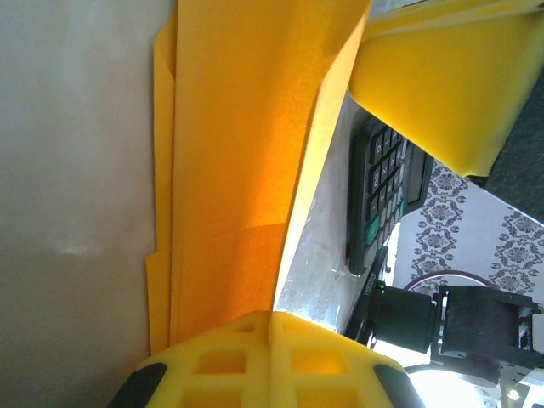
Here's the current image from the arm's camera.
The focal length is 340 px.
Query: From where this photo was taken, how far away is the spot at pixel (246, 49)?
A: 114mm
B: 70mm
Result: B
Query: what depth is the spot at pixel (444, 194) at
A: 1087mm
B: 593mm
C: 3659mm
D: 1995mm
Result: B
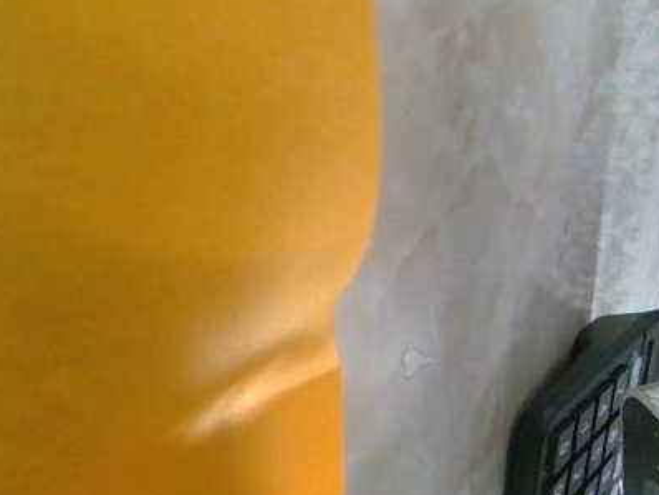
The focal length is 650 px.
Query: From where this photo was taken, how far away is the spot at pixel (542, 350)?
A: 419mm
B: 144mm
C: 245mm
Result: C
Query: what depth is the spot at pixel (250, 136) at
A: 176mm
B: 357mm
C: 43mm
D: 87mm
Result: D
